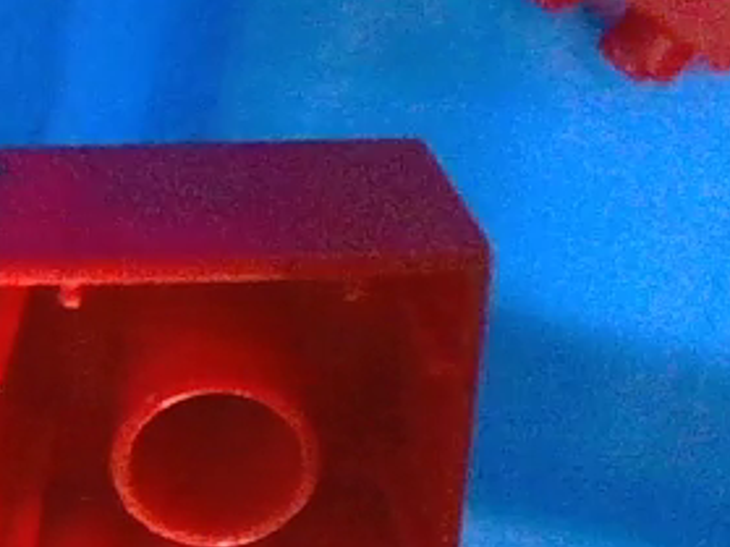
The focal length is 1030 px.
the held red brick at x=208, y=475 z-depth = 70 mm
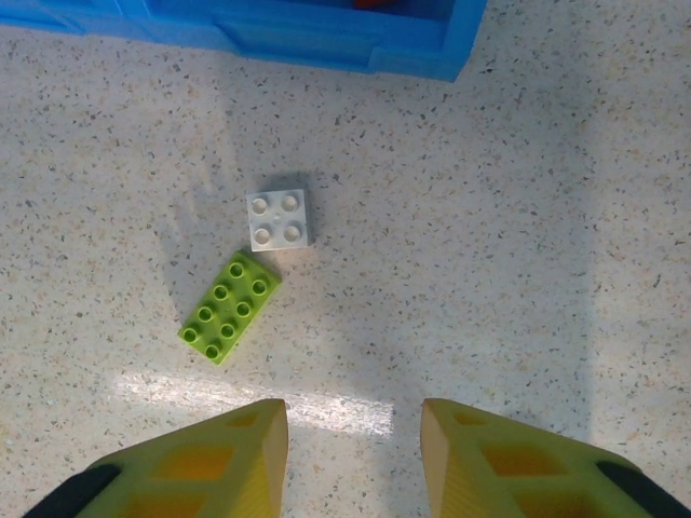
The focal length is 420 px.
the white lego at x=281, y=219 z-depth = 227 mm
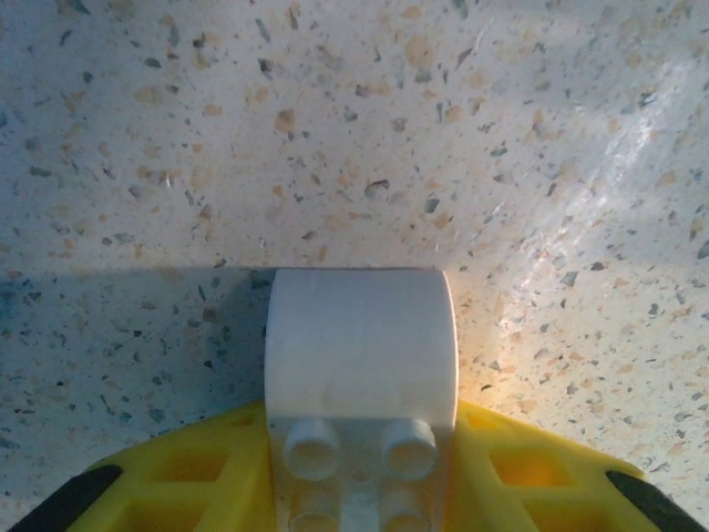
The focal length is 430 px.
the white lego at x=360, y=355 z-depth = 72 mm
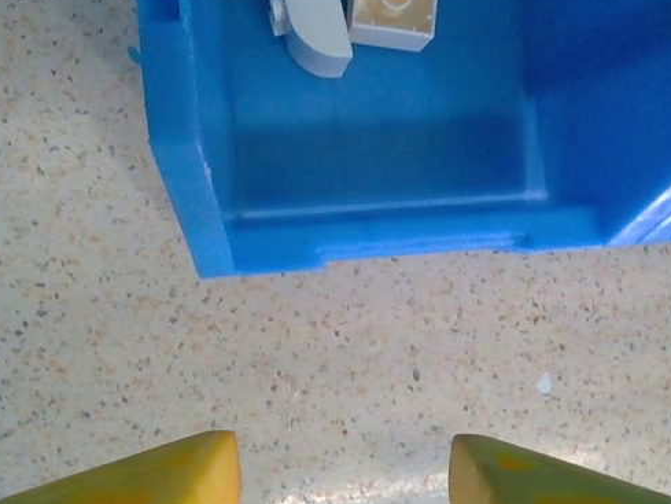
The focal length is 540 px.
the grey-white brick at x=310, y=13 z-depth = 189 mm
